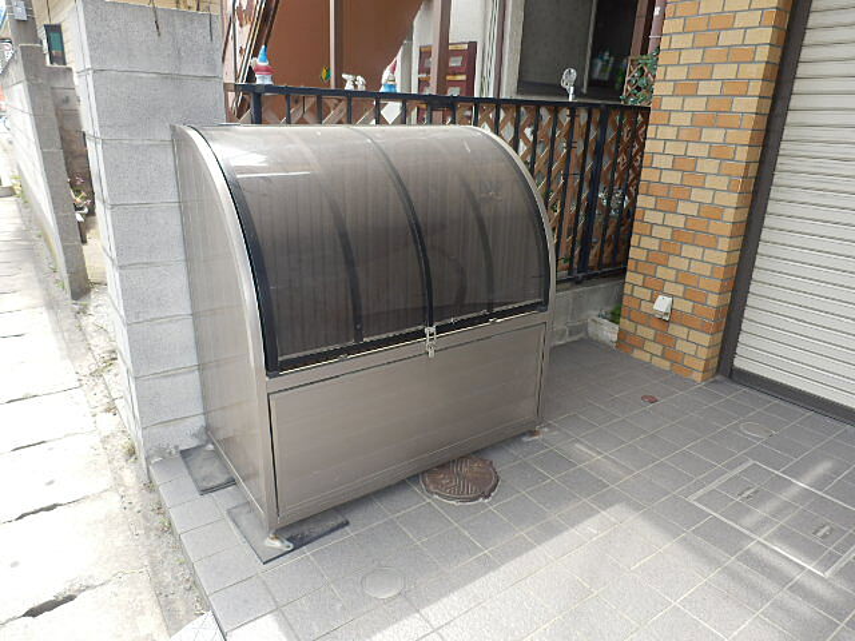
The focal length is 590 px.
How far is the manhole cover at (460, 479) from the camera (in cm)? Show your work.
Edges: (423, 488), (498, 473)
Actual span: about 28.4 cm
Apparent span = sqrt((498 - 423)^2 + (488 - 473)^2) = 76 px
Depth = focal length * actual span / apparent span = 590 * 28.4 / 76 = 220.5 cm
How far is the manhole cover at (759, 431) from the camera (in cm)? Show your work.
Edges: (739, 425), (772, 436)
Actual span: about 14.9 cm
Apparent span = sqrt((772 - 739)^2 + (436 - 425)^2) = 35 px
Depth = focal length * actual span / apparent span = 590 * 14.9 / 35 = 251.2 cm
